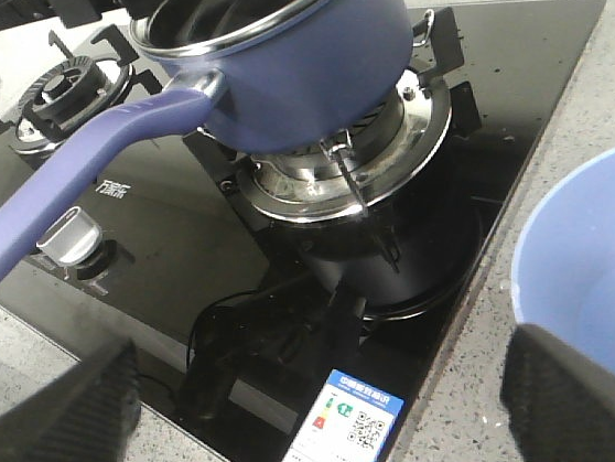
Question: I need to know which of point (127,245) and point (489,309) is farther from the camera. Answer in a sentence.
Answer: It's point (127,245).

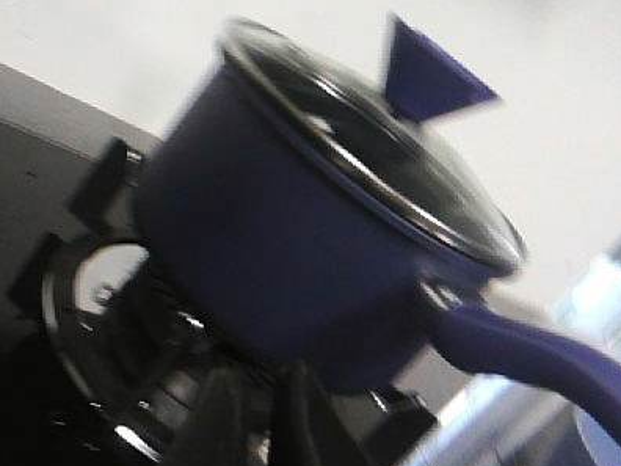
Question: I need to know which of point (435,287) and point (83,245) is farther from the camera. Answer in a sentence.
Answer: It's point (83,245).

